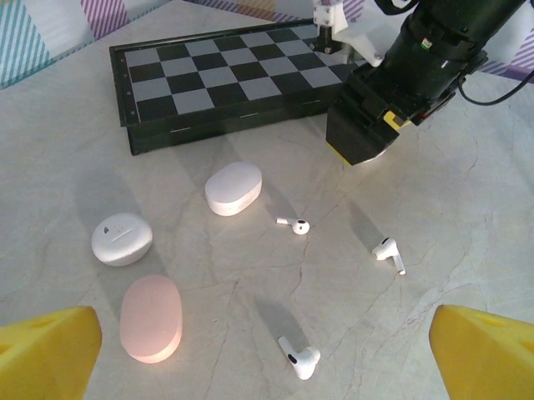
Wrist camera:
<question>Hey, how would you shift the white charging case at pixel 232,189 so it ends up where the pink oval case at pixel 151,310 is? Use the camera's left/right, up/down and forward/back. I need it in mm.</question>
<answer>left by 50, then down by 87, then back by 72</answer>
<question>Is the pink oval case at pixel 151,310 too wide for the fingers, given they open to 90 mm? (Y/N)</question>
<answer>N</answer>
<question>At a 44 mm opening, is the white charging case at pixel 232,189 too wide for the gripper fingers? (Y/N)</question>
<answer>Y</answer>
